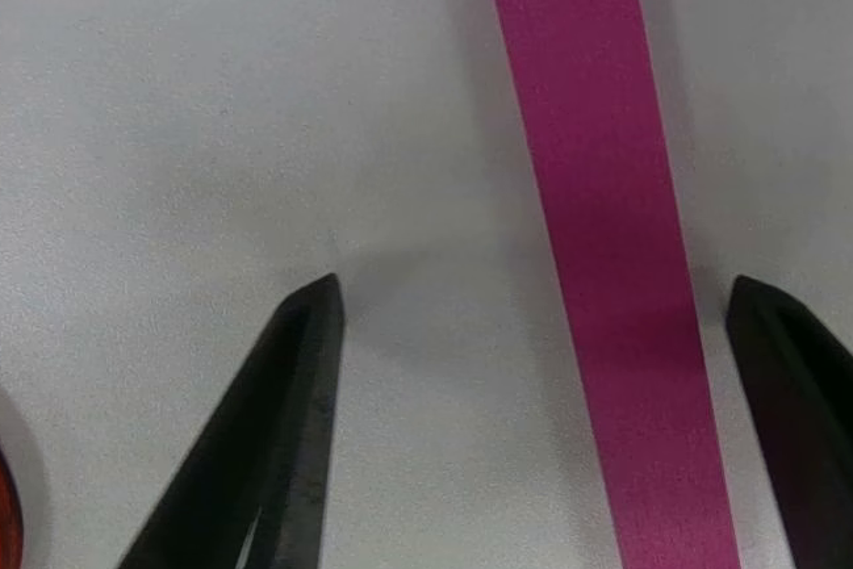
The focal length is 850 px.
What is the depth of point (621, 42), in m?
0.108
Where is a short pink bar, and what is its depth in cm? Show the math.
Location: (623, 306)
Opposite edges: (560, 290), (688, 264)
Size in pixels = √((688 - 560)² + (290 - 264)²) = 131 px
Physical size ≈ 1.8 cm
Distance = focal length × physical size / size in pixels = 850 × 1.8 / 131 = 11.7 cm
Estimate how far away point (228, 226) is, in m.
0.121
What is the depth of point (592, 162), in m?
0.113
